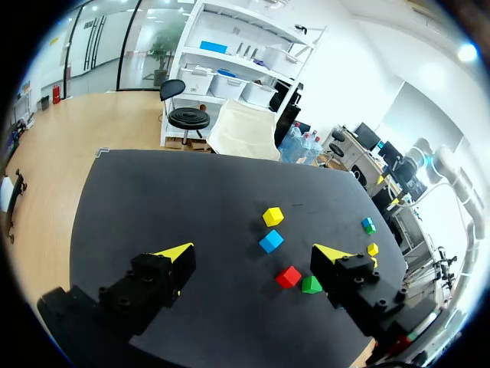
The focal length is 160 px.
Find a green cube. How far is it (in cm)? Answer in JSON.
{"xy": [311, 287], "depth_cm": 25.1}
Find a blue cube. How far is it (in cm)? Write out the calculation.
Position in the image: (272, 239)
Edge pixels: (263, 248), (279, 235)
Span in pixels = √((279 - 263)² + (248 - 235)²) = 21 px
Physical span ≈ 4.1 cm
Depth = focal length × physical span / span in pixels = 160 × 4.1 / 21 = 31.2 cm
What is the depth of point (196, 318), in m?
0.171
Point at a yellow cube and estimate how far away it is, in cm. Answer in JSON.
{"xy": [272, 216], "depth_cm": 33.6}
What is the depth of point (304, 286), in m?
0.269
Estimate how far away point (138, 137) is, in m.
1.390
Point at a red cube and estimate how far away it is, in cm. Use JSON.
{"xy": [289, 276], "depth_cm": 25.2}
